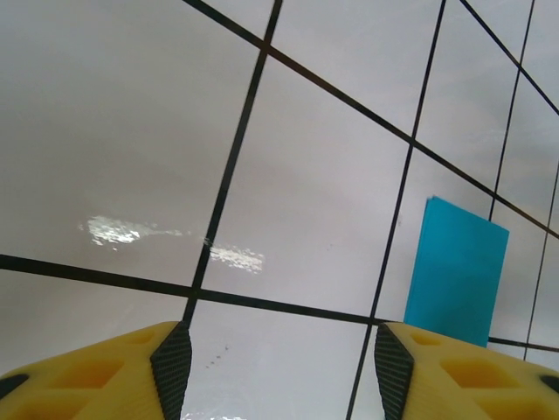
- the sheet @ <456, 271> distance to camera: 8.7 in
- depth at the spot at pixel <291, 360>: 6.1 in
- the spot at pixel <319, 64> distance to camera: 6.0 in
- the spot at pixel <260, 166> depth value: 5.5 in
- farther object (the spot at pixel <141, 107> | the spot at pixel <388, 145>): The spot at pixel <388, 145>
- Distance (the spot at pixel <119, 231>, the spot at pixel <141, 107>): 1.6 in
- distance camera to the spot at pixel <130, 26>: 4.4 in
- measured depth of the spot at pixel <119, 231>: 4.4 in
